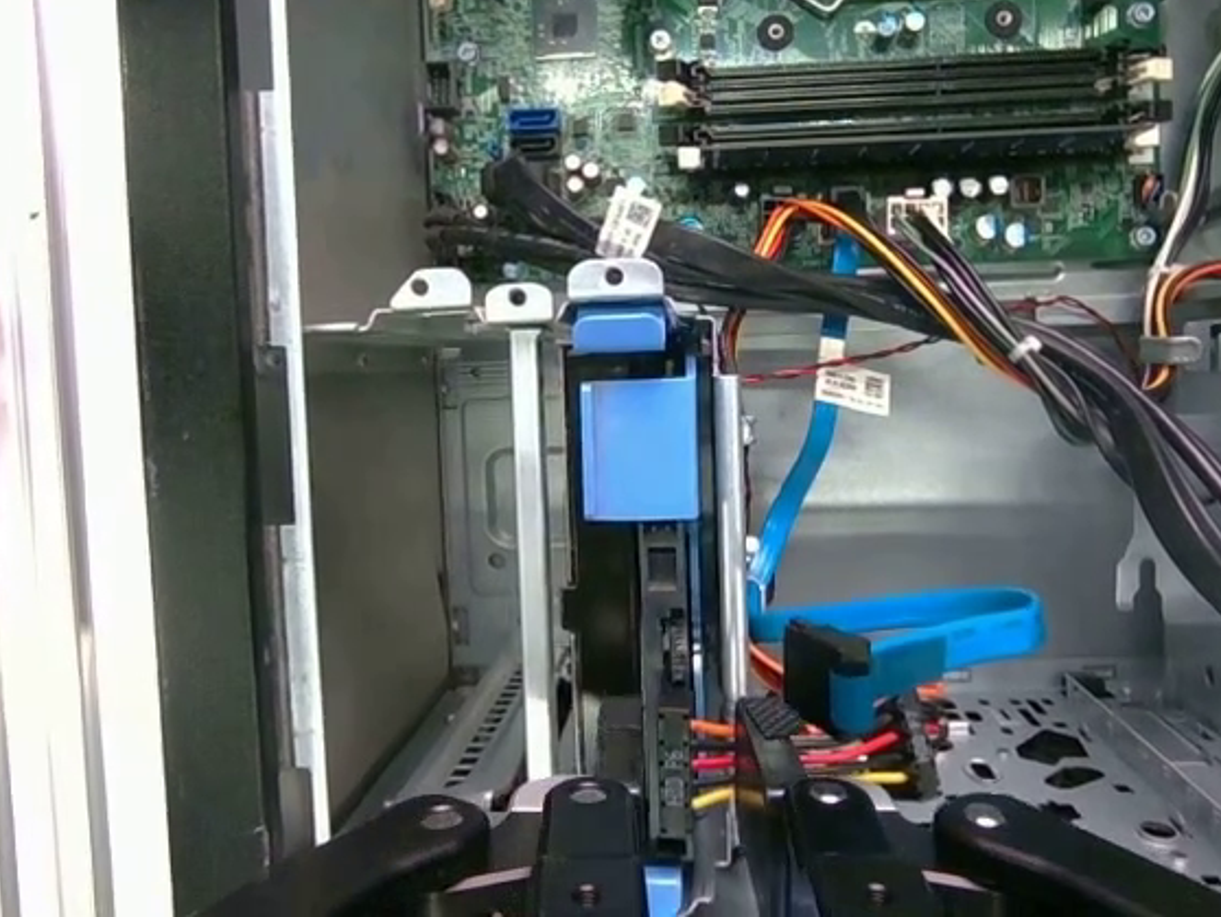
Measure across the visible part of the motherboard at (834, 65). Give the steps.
Actual size ≈ 23.7 cm
Edges: (429, 65), (1169, 65)
Size in the image = 1169 - 429 = 740 px
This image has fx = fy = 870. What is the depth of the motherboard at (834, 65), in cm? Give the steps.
Distance = focal length · actual size / size in the image = 870 · 23.7 / 740 = 27.9 cm
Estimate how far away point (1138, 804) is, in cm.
22.8
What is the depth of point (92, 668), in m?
0.343
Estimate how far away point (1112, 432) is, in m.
0.225
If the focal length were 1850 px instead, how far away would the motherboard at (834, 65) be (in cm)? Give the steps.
Distance = focal length · actual size / size in the image = 1850 · 23.7 / 740 = 59.2 cm
